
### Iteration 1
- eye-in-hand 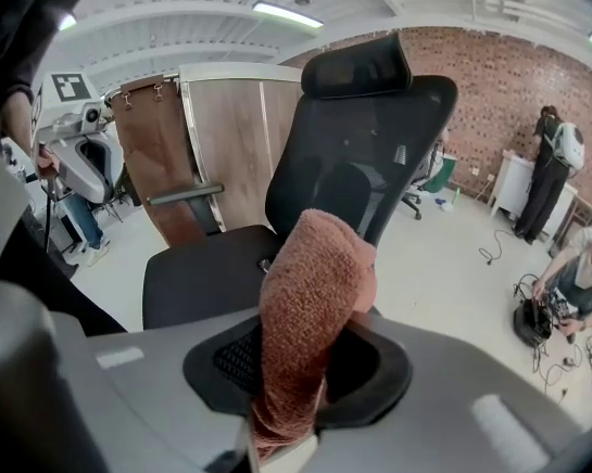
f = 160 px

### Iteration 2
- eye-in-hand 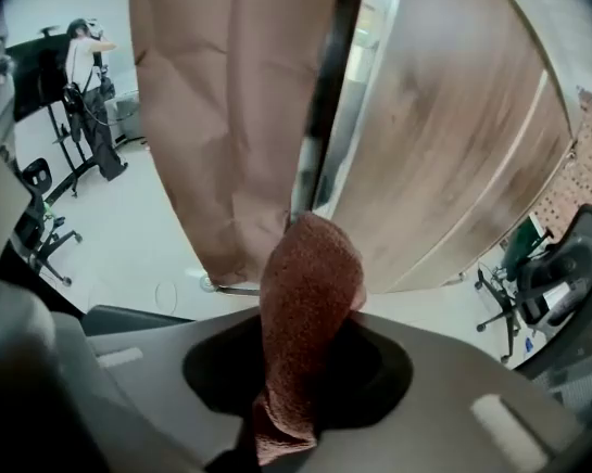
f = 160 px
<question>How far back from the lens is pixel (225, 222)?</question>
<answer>13.6 inches</answer>
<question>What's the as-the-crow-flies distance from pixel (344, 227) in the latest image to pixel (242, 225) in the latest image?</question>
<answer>8.5 inches</answer>
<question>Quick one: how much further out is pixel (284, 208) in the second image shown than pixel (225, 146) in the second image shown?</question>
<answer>3.6 inches</answer>
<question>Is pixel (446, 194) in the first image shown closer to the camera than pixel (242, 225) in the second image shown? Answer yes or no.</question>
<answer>No</answer>
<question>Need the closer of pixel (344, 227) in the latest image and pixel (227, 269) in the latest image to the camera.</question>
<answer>Pixel (344, 227) in the latest image</answer>
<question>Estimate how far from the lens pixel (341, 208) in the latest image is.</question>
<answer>9.7 inches</answer>
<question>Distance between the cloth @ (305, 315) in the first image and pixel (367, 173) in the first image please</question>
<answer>14.0 inches</answer>
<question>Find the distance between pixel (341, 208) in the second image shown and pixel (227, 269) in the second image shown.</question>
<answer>15.4 inches</answer>
